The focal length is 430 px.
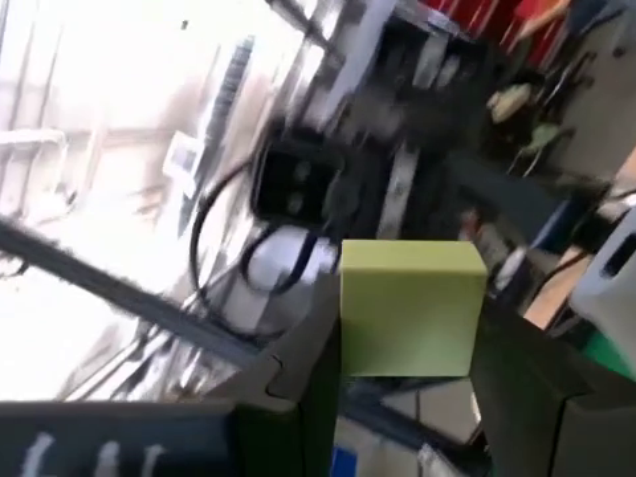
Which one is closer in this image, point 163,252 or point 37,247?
point 37,247

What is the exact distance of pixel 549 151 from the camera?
2792 millimetres

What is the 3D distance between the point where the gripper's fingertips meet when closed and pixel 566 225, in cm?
47.0

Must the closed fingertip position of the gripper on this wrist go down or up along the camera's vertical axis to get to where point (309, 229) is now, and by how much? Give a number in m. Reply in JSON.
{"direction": "up", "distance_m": 0.024}

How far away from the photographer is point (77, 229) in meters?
3.381

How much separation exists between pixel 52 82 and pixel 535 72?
10.189 ft

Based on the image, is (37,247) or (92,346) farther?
(92,346)

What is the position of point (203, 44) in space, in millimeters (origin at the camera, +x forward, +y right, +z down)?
(3507, -910, -1559)

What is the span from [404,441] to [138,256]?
13.069ft

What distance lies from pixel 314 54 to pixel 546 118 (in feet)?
6.847

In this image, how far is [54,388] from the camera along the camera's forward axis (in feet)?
12.298

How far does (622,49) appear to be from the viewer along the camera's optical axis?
8.227 feet

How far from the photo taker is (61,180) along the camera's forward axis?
3077 millimetres

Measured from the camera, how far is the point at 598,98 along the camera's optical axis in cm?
265.9

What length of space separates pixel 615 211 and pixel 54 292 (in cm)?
354.1

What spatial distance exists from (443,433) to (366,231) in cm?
47.1

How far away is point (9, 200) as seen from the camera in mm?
2836

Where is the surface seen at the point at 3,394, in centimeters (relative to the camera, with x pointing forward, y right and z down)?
(323.5, -224.1, 111.6)

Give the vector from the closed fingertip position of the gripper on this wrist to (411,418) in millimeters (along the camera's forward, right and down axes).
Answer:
(463, 108, 226)

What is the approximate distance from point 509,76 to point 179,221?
3.016 m

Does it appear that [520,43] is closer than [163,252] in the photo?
Yes

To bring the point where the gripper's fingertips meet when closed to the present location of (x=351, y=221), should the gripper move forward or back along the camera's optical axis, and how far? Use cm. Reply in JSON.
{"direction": "forward", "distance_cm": 11.9}

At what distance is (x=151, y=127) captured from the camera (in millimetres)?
3535

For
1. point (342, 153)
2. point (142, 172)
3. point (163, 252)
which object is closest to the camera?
point (342, 153)

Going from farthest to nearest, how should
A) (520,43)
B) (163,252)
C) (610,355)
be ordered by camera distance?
(163,252) → (520,43) → (610,355)

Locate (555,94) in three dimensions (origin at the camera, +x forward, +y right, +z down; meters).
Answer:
(2.861, 1.679, -1.016)

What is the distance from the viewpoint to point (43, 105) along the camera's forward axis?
265.4 centimetres
